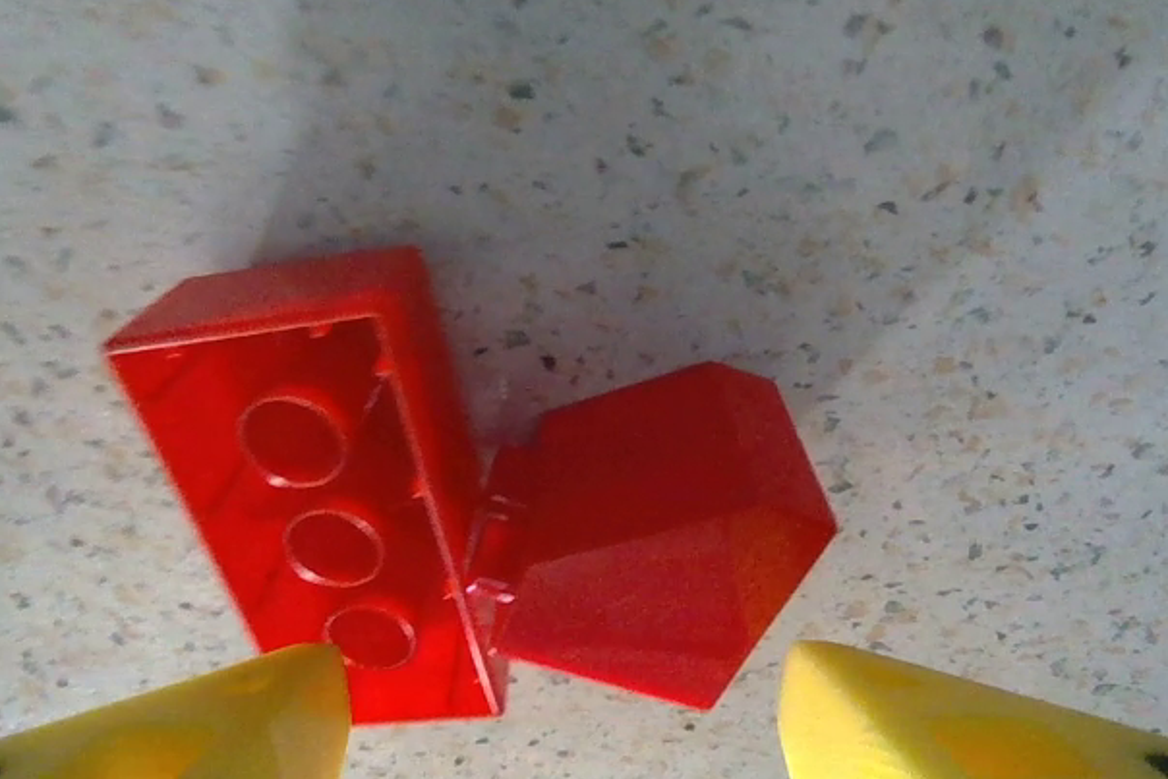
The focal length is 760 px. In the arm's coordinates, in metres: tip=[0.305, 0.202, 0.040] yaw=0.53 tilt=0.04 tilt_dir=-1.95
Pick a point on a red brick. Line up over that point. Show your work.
Red brick: at (300, 480)
Going straight down, the gripper lands at: (563, 681)
Gap right in the image: about -0.030 m
Gap up in the image: about 0.026 m
Image right, in the arm's axes = (cos(yaw), sin(yaw)) = (cos(0.53), sin(0.53)) = (0.863, 0.506)
Image up, in the arm's axes = (-sin(yaw), cos(yaw)) = (-0.506, 0.863)
Move = gap right * image right + gap up * image up = -0.030 * (0.863, 0.506) + 0.026 * (-0.506, 0.863) = (-0.039, 0.007) m
Goal = tip + move = (0.305, 0.202) + (-0.039, 0.007) = (0.266, 0.209) m
Distance to move = sqrt((-0.039)^2 + 0.007^2) = 0.040 m
Lined up already (within 0.02 m)? 0.040 >= 0.02, so no
